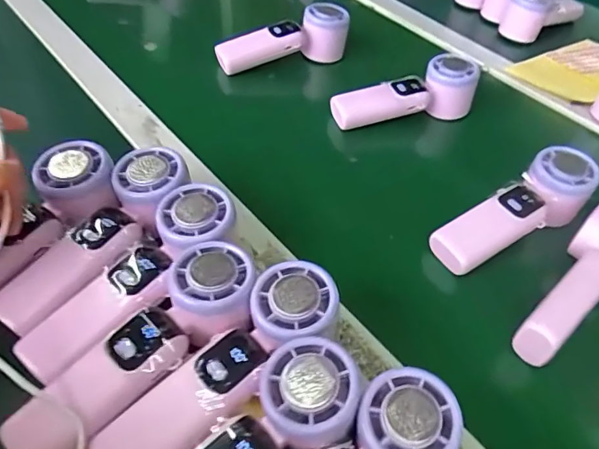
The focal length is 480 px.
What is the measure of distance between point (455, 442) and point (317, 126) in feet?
1.768

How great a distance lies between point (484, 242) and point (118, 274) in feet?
0.933

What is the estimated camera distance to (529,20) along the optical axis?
0.655 m

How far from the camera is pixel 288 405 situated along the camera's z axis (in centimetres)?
26.2

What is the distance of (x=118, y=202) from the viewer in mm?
382

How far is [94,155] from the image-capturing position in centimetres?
38.8

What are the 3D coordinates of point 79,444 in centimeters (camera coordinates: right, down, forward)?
(-12.3, 12.4, 28.0)

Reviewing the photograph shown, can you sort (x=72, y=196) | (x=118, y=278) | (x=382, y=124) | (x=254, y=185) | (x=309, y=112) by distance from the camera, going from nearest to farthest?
(x=118, y=278) → (x=72, y=196) → (x=382, y=124) → (x=309, y=112) → (x=254, y=185)

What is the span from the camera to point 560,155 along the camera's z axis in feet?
1.426

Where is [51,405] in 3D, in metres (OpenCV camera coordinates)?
(-0.139, 0.102, 0.280)

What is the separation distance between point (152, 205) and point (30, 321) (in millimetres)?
110

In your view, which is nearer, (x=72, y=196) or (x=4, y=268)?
(x=4, y=268)

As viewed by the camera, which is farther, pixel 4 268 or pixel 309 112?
pixel 309 112

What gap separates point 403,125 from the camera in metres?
0.552

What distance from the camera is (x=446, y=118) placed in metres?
0.541

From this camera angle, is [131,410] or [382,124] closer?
[131,410]

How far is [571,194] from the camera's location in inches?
16.04

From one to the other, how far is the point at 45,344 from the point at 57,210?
0.113 meters

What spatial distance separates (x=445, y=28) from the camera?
770 mm

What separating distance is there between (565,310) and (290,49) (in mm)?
432

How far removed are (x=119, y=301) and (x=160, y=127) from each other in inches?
9.37

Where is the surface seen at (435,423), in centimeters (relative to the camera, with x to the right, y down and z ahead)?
(7.2, 10.5, 25.1)

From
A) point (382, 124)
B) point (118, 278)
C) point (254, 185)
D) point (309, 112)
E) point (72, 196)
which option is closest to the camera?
point (118, 278)
